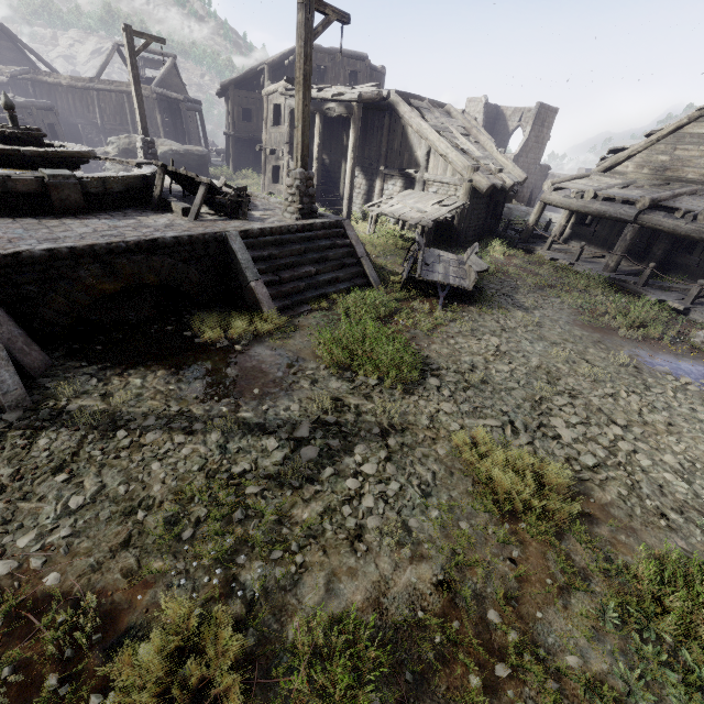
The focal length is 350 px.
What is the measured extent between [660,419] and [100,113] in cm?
4043

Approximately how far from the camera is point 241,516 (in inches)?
149

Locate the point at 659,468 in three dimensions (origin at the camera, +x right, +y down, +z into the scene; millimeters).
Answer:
(4507, 1701, 5160)

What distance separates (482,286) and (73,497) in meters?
10.9

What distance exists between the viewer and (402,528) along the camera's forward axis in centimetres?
390

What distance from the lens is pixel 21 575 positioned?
3.11m

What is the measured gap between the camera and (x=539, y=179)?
38219mm

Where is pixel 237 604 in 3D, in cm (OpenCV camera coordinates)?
(-94, 207, 288)

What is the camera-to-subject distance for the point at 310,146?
19703mm

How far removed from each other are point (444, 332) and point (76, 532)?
23.6 ft

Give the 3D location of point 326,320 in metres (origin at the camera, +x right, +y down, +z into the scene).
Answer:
(-0.59, -0.72, 8.03)

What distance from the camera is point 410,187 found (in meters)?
17.0

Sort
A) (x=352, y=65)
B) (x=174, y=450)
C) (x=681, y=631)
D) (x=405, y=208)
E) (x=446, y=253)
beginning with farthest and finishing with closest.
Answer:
(x=352, y=65)
(x=405, y=208)
(x=446, y=253)
(x=174, y=450)
(x=681, y=631)

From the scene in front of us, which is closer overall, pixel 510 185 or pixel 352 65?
pixel 510 185

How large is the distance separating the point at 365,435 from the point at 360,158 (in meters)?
17.3

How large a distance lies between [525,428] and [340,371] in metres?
3.12

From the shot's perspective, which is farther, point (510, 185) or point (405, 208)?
point (510, 185)

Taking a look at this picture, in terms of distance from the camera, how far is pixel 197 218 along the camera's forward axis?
861cm

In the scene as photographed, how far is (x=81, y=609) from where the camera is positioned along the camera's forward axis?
2955 millimetres

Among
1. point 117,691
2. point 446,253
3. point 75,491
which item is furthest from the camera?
point 446,253

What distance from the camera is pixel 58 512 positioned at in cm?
364

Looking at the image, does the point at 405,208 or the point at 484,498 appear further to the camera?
the point at 405,208

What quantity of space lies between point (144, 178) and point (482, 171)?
13395mm
